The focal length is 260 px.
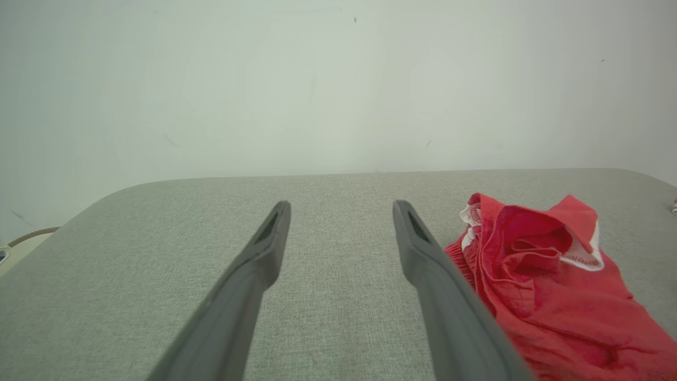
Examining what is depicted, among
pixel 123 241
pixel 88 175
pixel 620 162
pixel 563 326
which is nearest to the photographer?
pixel 563 326

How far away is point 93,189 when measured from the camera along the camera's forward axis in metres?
0.55

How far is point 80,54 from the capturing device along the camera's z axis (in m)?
0.44

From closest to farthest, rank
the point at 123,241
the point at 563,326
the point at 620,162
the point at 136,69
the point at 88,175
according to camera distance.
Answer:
the point at 563,326, the point at 123,241, the point at 136,69, the point at 88,175, the point at 620,162

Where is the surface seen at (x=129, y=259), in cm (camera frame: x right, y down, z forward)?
(-20.5, 7.6, 25.2)

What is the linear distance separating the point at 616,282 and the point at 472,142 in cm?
43.6

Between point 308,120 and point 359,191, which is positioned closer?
point 359,191

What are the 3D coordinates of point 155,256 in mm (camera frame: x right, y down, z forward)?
(-178, 73, 252)

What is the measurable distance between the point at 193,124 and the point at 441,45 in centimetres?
50.3

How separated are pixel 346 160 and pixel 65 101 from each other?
1.839ft

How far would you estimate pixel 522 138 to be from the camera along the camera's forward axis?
572mm

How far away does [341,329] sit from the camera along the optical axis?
187 millimetres

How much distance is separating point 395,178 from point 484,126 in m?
0.30

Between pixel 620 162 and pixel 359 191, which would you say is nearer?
pixel 359 191

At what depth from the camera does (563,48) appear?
1.619ft

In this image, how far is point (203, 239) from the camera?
0.890 ft

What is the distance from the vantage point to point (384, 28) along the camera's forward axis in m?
0.46

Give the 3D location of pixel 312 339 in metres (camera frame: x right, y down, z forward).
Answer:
(-0.016, 0.111, 0.181)

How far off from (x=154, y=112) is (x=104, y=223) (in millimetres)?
269

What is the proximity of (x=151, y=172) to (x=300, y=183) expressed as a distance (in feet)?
1.22

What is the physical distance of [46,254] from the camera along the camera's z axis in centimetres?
26.7

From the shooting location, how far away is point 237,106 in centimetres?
50.1
